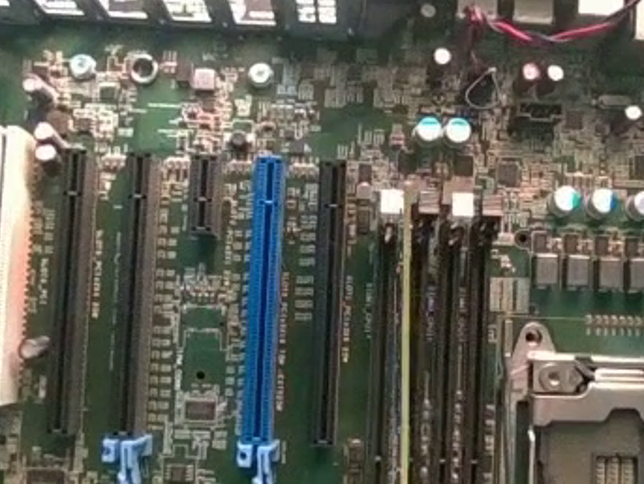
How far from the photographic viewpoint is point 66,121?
250 mm

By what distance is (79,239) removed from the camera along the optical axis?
23.6 centimetres

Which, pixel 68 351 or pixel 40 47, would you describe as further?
pixel 40 47

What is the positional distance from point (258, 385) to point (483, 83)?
0.118m

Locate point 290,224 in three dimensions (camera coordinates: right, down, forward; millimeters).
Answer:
(-10, -6, 244)

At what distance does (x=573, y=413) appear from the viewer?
22.7cm

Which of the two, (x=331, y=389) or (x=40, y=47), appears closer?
(x=331, y=389)

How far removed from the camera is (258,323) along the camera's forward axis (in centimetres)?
23.1

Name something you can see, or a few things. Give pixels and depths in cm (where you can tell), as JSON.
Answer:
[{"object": "motherboard", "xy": [201, 94], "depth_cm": 25.1}, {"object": "white latches", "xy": [391, 201], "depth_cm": 22.5}, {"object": "cpu socket", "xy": [613, 483], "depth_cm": 22.9}, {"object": "ram", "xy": [402, 396]}]

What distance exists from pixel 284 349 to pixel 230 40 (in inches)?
4.12

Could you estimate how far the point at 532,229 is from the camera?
242mm

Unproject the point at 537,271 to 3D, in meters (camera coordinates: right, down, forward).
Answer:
(0.070, 0.010, 0.236)

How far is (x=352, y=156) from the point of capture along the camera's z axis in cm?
24.7

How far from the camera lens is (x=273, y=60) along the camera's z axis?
0.252m

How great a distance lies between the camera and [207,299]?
24.2 cm

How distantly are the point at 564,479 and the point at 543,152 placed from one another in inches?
4.23

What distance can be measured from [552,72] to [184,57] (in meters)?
0.121
